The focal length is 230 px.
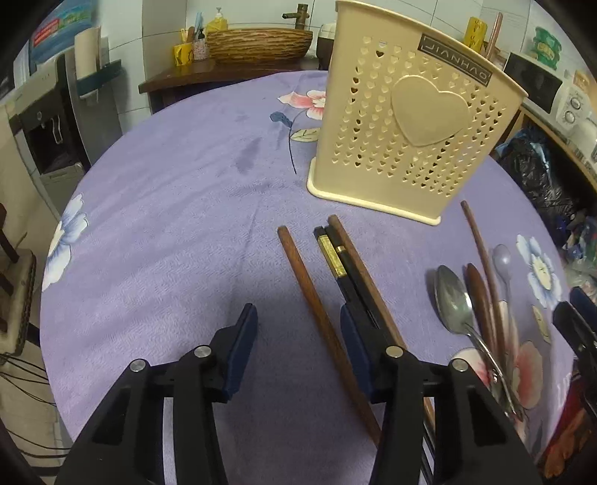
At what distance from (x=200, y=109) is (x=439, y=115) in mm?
319

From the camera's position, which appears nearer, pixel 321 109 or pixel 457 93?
pixel 457 93

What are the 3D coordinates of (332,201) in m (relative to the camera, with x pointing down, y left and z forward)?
(-0.041, -0.028, 0.188)

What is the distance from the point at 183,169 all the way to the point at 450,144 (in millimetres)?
229

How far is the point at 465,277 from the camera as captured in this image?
0.162m

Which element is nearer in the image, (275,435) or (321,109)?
(275,435)

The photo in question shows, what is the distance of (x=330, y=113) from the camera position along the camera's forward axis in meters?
0.129

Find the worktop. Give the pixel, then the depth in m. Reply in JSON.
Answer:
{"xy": [168, 224], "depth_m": 0.153}

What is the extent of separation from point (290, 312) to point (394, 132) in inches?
5.34

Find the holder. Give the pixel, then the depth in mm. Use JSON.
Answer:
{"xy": [407, 138], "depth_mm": 131}

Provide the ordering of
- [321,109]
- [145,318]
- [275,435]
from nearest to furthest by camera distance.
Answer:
[275,435], [145,318], [321,109]

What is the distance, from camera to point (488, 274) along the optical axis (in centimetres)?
16.5

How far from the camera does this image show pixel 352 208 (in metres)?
0.187

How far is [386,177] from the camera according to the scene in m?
0.163

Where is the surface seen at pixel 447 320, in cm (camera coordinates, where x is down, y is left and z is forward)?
(4.9, -10.4, 13.2)

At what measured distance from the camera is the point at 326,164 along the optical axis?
0.165 metres

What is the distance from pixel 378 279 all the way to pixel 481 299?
0.311 feet

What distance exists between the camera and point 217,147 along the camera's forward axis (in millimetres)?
213

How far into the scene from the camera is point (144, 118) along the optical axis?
63.1cm
